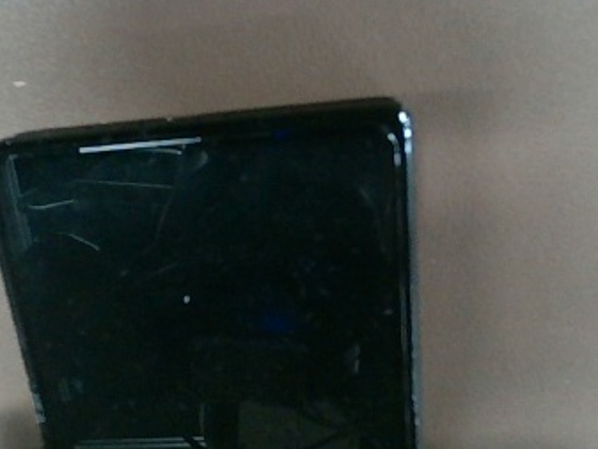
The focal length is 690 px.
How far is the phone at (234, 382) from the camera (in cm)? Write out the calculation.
True size ≈ 6.8 cm
Endpoints: (31, 388), (414, 377)
Apparent size = √((414 - 31)² + (388 - 377)²) = 383 px
Distance from the camera = focal length · true size / apparent size = 690 · 6.8 / 383 = 12.3 cm
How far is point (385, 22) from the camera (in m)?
0.112
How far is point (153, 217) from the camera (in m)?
0.112
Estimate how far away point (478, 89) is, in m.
0.115
